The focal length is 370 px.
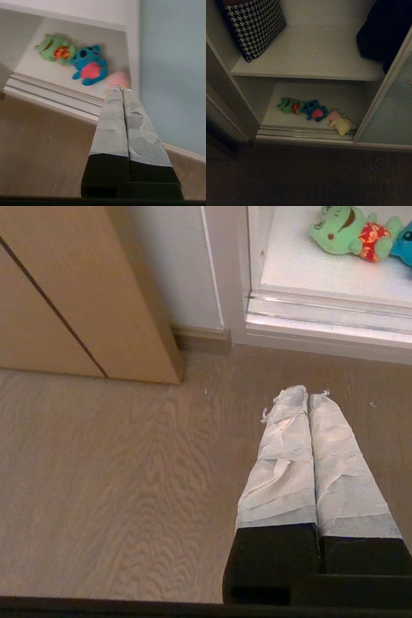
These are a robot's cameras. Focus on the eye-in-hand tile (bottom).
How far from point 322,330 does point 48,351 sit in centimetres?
56.0

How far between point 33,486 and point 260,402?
0.493 m

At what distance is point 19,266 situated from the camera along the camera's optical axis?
563mm

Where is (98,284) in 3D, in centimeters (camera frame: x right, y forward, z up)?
(-15.0, 56.6, 18.2)

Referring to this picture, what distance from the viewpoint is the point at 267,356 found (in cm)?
86.4

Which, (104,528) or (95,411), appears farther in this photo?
(95,411)

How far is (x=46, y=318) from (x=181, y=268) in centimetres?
24.1

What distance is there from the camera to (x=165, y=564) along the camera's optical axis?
703 millimetres

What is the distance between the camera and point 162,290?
0.742 m

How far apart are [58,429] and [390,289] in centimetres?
79.7

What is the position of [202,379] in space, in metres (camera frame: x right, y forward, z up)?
(-0.005, 0.858, 0.072)

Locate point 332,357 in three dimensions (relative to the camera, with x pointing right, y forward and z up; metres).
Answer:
(0.296, 0.840, 0.128)

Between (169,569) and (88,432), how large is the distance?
33.5 cm

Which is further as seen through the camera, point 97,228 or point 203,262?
point 203,262

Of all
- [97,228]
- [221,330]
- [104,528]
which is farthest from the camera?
[221,330]

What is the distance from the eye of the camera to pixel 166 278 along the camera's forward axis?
707mm

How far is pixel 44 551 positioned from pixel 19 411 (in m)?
0.315

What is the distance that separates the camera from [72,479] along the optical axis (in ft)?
2.631

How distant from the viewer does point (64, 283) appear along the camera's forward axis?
22.74 inches

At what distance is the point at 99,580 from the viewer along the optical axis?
0.712m

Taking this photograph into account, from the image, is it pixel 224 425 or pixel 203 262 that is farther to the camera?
pixel 224 425

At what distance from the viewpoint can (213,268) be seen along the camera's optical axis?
67.2 cm

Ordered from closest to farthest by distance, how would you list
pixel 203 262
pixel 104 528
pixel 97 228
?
pixel 97 228 → pixel 203 262 → pixel 104 528
